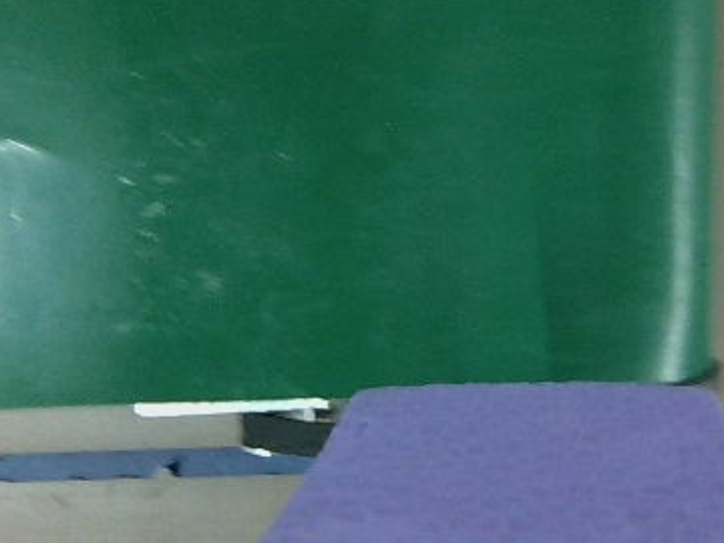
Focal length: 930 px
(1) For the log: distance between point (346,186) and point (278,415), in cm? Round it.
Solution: My estimate is 7 cm.
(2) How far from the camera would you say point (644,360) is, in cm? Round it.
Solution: Point (644,360) sits about 21 cm away.
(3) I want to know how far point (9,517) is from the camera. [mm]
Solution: 323 mm or so.
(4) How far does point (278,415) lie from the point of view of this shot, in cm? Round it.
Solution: About 25 cm from the camera.
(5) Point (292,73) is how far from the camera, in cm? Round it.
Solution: Roughly 20 cm.
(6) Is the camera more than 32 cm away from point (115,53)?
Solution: no
